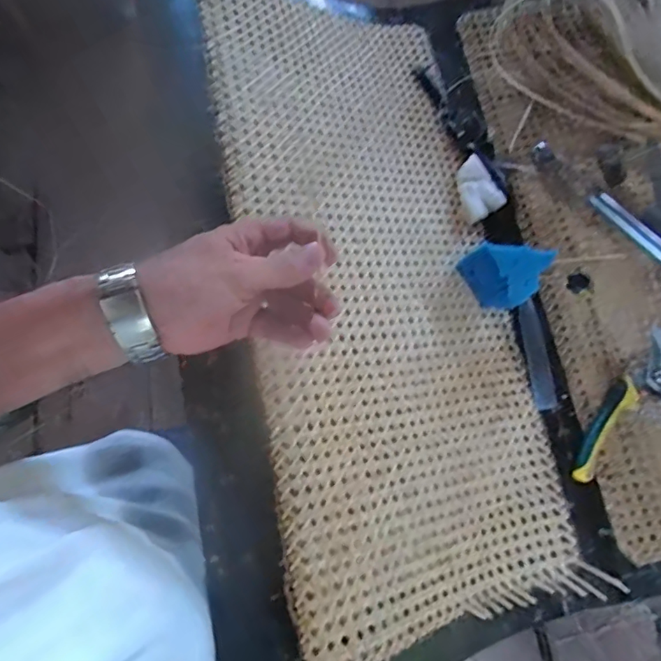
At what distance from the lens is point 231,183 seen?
1.542 feet

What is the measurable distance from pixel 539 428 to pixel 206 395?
1.146ft

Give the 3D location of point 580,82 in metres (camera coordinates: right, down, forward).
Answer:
(0.317, -0.314, 0.635)

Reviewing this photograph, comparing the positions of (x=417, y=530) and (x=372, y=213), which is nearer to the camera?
(x=417, y=530)

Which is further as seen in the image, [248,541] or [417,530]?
[417,530]

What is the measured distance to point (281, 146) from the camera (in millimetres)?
511

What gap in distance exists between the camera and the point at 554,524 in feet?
1.673

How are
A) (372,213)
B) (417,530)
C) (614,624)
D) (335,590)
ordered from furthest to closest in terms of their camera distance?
1. (614,624)
2. (372,213)
3. (417,530)
4. (335,590)

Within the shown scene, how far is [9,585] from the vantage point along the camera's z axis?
260mm

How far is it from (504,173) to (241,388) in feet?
1.365

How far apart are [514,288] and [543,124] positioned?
0.251 metres

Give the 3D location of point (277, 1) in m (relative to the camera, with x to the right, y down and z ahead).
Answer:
(-0.061, -0.375, 0.573)

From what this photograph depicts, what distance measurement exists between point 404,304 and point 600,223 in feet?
0.869

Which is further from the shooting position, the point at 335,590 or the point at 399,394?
the point at 399,394

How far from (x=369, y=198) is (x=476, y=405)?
0.247 metres

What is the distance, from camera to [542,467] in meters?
0.523

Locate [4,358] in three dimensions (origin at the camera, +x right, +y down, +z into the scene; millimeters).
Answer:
(-201, 17, 309)

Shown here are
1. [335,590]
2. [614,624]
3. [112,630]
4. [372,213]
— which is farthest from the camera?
[614,624]

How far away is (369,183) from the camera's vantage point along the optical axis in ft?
1.798

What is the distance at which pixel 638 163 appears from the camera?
602 millimetres

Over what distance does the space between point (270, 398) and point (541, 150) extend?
442 millimetres

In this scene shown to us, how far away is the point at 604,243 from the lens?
580mm

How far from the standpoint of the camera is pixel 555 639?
1144 millimetres
